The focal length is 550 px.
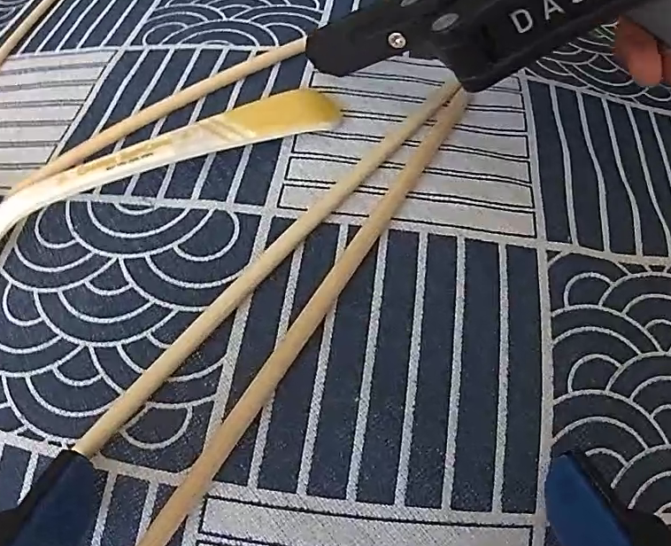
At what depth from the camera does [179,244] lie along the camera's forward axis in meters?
0.139

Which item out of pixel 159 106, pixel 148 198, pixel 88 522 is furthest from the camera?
pixel 159 106

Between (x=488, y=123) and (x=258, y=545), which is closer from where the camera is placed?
(x=258, y=545)

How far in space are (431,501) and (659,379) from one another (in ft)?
0.227

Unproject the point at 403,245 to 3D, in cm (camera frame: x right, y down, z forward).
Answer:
(1.8, -0.7, 14.1)

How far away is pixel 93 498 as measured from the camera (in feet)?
0.322

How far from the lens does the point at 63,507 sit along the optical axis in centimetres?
8.6

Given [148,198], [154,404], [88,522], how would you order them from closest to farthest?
[88,522] → [154,404] → [148,198]

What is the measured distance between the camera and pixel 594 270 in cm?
13.9

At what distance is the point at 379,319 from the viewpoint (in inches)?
5.11

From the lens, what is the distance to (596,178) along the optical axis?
15.6cm

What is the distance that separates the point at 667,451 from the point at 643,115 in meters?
0.125

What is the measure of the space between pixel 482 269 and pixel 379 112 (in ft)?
0.204

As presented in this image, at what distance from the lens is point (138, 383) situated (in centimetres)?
11.7

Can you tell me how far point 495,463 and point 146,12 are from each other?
208 millimetres

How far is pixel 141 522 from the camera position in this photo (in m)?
0.103

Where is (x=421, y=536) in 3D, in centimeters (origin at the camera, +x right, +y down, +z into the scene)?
(1.8, 5.5, 10.4)

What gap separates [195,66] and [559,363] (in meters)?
0.151

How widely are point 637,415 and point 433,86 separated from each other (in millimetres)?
120

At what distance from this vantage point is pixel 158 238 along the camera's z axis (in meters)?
0.140

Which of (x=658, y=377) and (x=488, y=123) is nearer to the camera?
(x=658, y=377)

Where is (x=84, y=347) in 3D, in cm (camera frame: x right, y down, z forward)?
(-6.2, 1.8, 12.4)
